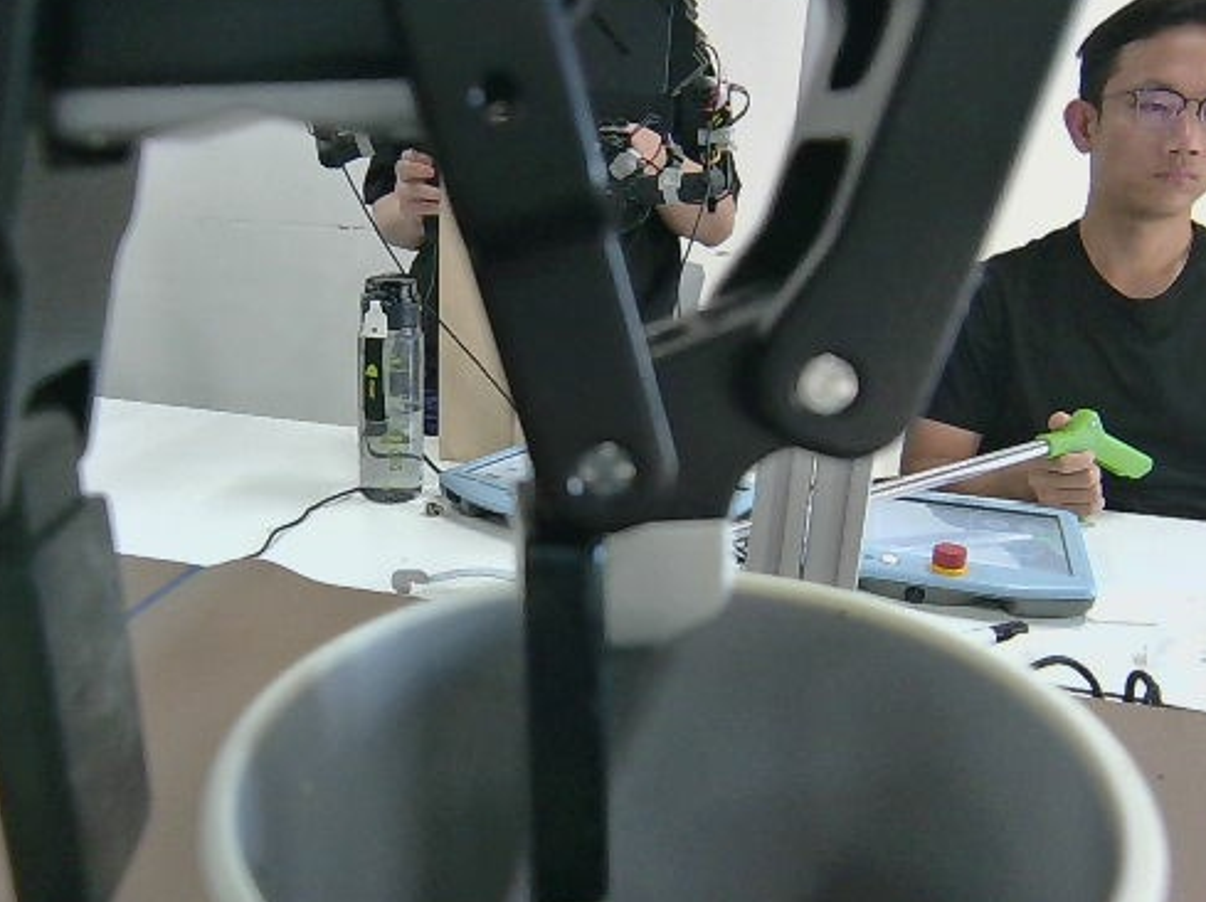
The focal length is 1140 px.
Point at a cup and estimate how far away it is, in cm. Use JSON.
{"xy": [889, 866], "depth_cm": 13.4}
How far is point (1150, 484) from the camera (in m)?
1.418
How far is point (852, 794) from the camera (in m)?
0.138
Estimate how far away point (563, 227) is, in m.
0.096
